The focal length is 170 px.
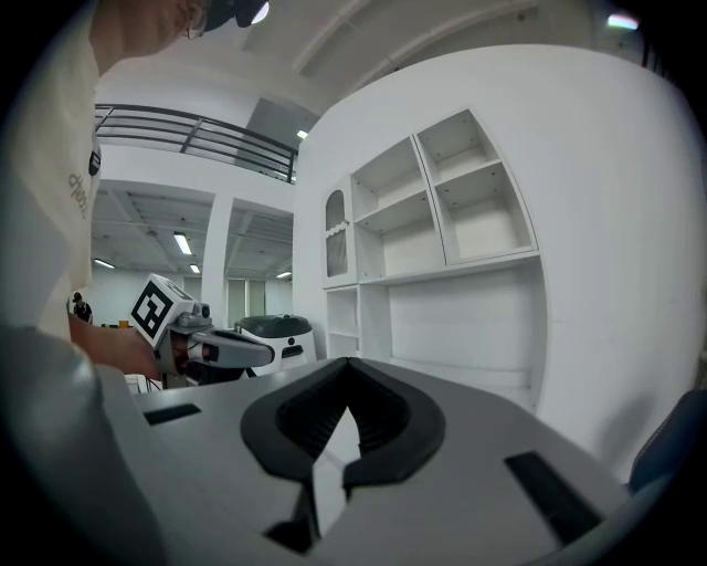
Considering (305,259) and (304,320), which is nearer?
(304,320)

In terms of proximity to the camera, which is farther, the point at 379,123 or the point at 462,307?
the point at 379,123

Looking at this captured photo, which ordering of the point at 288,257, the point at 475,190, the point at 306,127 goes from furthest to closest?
the point at 288,257 > the point at 306,127 > the point at 475,190

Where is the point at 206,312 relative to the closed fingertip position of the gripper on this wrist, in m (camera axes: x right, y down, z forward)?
(-0.210, 0.002, 0.095)

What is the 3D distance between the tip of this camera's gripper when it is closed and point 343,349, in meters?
1.011

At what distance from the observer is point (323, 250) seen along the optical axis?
1049mm

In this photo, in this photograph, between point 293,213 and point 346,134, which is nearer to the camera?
point 346,134

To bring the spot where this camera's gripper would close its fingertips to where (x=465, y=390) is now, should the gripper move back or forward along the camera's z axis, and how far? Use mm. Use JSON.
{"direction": "back", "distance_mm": 49}

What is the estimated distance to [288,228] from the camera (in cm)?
301.3

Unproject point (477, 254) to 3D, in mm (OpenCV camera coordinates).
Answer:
(560, -92, 635)

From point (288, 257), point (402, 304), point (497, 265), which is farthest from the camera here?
point (288, 257)

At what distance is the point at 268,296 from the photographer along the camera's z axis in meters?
6.608

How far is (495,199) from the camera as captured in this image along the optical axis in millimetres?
571

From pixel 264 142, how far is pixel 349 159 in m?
2.052

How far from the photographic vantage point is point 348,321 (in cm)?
110.0

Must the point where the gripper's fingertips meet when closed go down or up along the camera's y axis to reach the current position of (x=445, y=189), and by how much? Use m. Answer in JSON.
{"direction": "up", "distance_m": 0.397}

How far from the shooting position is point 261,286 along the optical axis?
6.802 meters

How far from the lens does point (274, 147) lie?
7.821 feet

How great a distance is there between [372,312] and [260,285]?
7198 mm

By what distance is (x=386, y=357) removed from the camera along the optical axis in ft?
2.901

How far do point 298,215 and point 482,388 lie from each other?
236.0 centimetres

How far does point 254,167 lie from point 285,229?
1242 millimetres

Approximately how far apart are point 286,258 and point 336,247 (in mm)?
4271

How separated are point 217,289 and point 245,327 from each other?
73.5 cm

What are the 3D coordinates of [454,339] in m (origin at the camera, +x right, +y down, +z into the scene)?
(0.483, 0.300, 0.682)

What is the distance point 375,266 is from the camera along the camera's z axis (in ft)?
3.052

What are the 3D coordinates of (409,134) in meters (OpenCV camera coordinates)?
(0.280, -0.682, 0.642)
